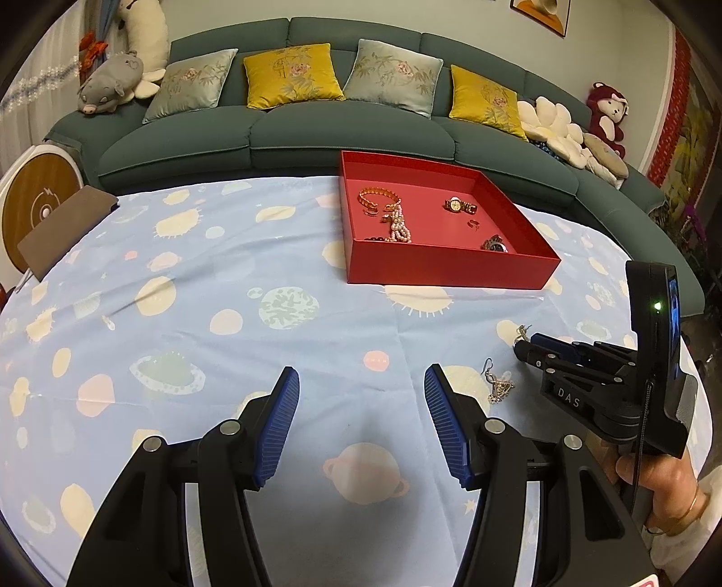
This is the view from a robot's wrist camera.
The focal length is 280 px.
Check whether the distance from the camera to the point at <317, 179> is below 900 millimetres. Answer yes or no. yes
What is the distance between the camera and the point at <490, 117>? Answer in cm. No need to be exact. 101 centimetres
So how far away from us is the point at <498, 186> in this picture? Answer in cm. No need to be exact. 92 centimetres
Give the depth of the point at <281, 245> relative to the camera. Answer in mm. 282 millimetres
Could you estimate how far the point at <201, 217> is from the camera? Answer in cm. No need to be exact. 30 centimetres
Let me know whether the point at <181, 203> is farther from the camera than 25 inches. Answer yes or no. no
